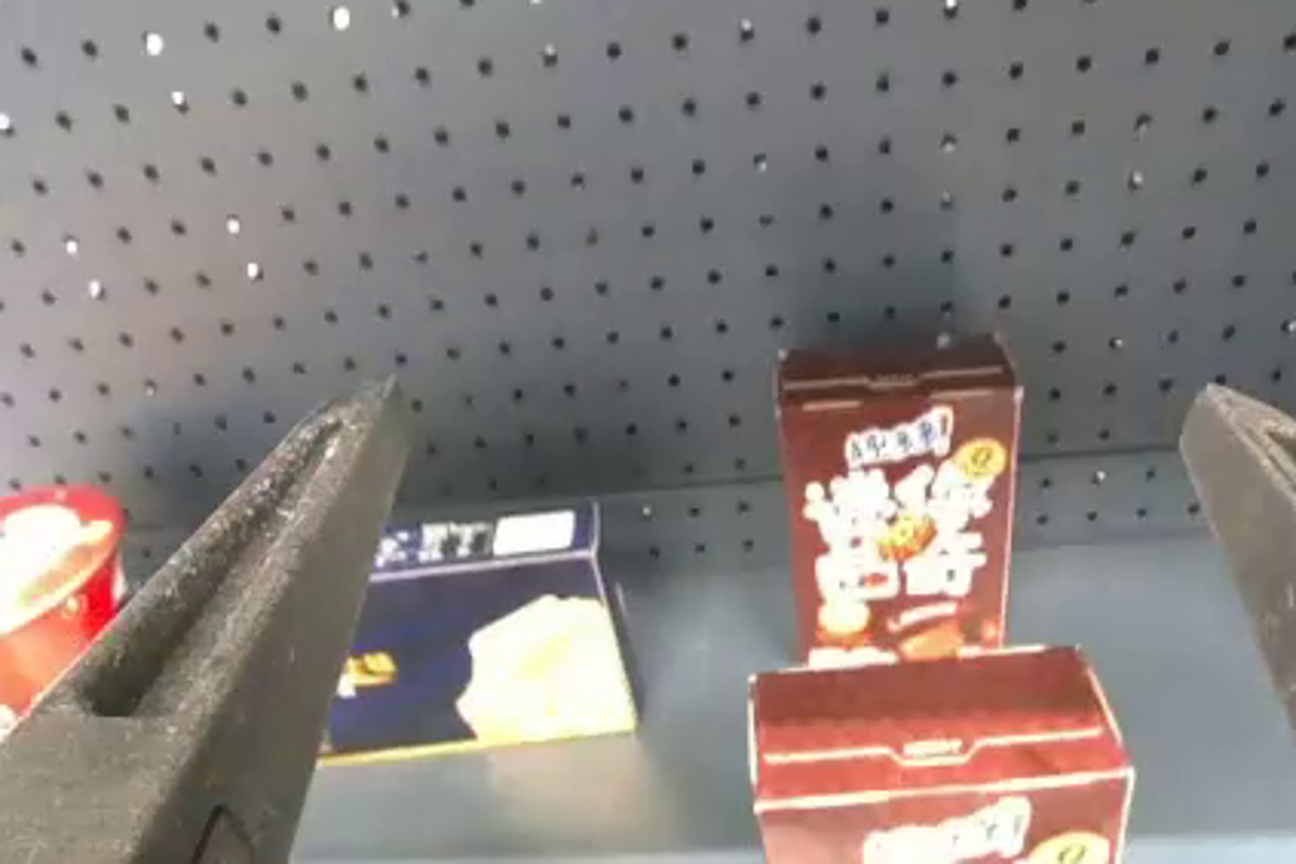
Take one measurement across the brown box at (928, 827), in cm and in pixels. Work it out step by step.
True size ≈ 8.7 cm
Edges: (763, 841), (1130, 811)
Size in pixels = √((1130 − 763)² + (841 − 811)²) = 368 px
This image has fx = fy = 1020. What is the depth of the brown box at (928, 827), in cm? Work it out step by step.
Depth = focal length × true size ÷ size in pixels = 1020 × 8.7 ÷ 368 = 24.1 cm
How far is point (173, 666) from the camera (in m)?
0.073
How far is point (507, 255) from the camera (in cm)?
42.1
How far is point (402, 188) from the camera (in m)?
0.402
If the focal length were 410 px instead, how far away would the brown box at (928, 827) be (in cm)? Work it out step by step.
Depth = focal length × true size ÷ size in pixels = 410 × 8.7 ÷ 368 = 9.7 cm
